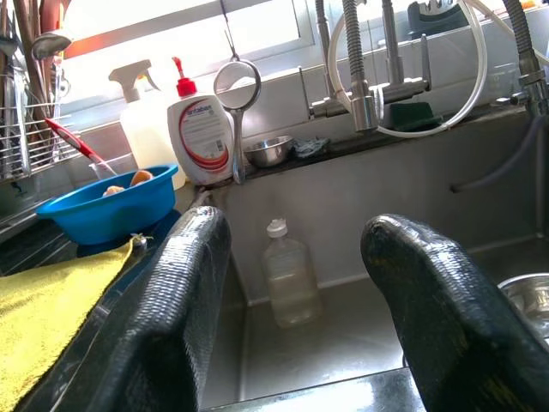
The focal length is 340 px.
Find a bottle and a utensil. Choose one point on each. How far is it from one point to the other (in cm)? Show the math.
Bottle: at (296, 305), depth ≈ 53.0 cm
Utensil: at (268, 154), depth ≈ 53.1 cm
Gap across the image ≈ 23.8 cm
Depth gap = 53.1 - 53.0 = 0.1 cm
Total distance = √(gap across the image² + depth gap²) = √(23.8² + 0.1²) = 23.8 cm
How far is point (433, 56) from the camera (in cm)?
53.0
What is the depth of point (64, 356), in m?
0.204
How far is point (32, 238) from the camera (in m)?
0.491
